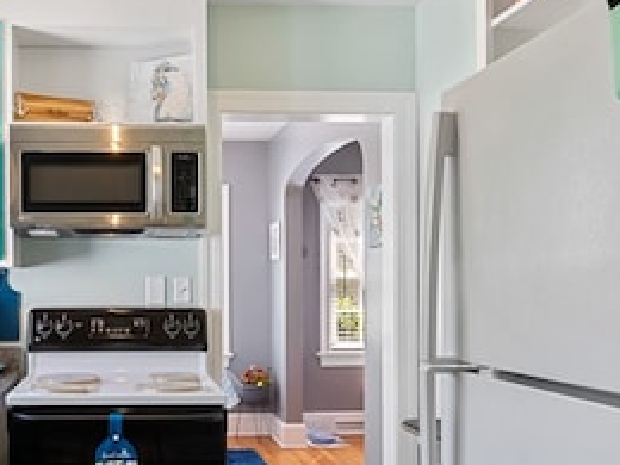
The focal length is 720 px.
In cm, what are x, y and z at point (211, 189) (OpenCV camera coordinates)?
(-40, -17, 291)

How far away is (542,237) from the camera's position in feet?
3.63

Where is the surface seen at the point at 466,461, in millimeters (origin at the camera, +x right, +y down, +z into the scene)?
(250, 388, 1293)

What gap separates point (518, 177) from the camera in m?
1.17

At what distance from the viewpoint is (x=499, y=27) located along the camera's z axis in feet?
6.94

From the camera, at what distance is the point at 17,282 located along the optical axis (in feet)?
9.08

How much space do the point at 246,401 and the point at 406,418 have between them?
2.73m

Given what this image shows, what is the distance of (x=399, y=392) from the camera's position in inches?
127

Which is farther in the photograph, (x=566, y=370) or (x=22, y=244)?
(x=22, y=244)

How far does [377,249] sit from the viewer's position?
11.4 feet

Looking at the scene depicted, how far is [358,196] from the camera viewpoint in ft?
19.6

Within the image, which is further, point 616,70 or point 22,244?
point 22,244

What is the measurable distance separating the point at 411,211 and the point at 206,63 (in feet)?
3.53

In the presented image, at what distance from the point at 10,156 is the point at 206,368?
1143mm

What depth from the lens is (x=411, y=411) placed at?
10.6ft

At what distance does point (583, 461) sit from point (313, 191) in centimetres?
498

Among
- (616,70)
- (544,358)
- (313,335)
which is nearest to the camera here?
(616,70)

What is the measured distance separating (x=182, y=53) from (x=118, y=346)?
1.24 meters

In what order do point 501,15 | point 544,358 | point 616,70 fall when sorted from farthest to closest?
point 501,15
point 544,358
point 616,70

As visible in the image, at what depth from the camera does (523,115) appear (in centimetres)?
116

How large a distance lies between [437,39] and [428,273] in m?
2.05

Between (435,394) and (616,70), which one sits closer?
(616,70)

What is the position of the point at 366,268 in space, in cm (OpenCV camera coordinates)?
(24, 18, 367)
